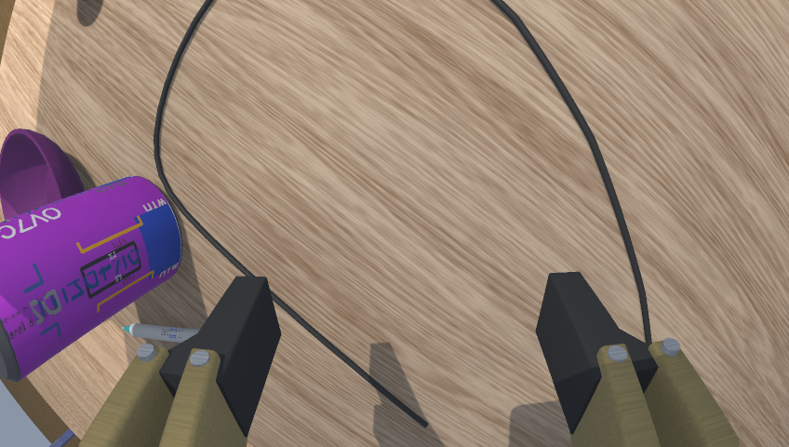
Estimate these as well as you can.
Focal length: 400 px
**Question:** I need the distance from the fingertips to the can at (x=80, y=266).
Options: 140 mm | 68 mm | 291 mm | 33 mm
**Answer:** 140 mm

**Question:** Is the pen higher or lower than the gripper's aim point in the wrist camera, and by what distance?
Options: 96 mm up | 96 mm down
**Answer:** 96 mm down

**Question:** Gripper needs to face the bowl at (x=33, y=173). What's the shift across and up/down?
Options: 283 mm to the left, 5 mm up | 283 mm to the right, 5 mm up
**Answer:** 283 mm to the left, 5 mm up

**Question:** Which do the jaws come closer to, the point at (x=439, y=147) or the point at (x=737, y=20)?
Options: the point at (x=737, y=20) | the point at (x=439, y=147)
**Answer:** the point at (x=439, y=147)

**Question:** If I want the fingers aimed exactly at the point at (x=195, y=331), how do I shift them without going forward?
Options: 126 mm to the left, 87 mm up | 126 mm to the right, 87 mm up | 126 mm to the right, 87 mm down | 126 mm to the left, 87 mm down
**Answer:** 126 mm to the left, 87 mm down

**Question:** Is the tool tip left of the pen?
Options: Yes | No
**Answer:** No

